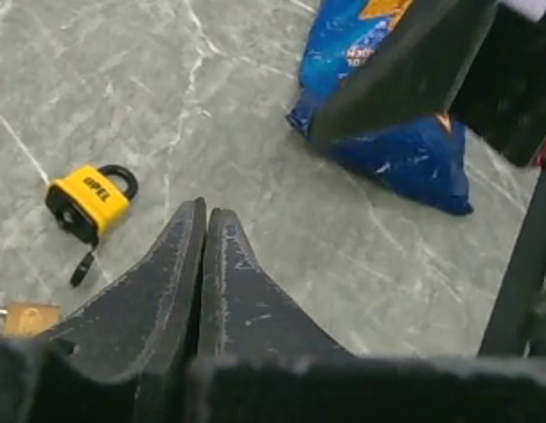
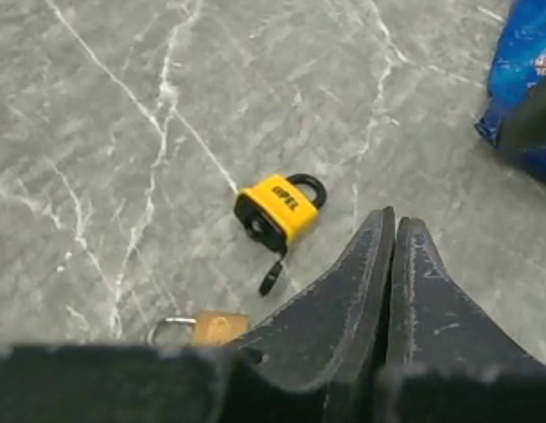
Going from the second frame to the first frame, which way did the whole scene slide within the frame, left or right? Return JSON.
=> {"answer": "left"}
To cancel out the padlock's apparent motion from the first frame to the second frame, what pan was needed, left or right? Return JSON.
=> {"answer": "right"}
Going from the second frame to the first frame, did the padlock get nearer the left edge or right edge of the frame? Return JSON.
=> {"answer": "left edge"}
